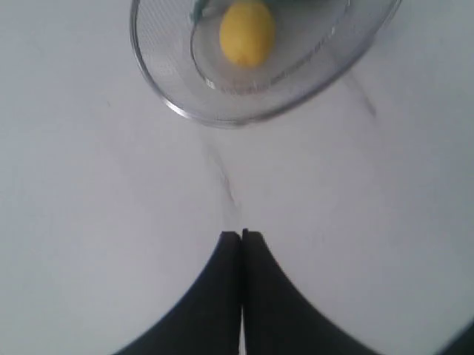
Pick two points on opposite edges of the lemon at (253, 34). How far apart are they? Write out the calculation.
Actual span ≈ 5.5 cm
Edge pixels: (220, 34), (275, 34)
Apparent span = 275 - 220 = 55 px
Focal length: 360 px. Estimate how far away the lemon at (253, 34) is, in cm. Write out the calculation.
Distance from the camera = focal length * actual span / apparent span = 360 * 5.5 / 55 = 36.0 cm
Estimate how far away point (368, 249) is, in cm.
37.7
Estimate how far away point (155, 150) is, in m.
0.402
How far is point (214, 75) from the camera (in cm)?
41.2
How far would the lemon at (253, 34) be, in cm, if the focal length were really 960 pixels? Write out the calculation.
Distance from the camera = focal length * actual span / apparent span = 960 * 5.5 / 55 = 96.0 cm
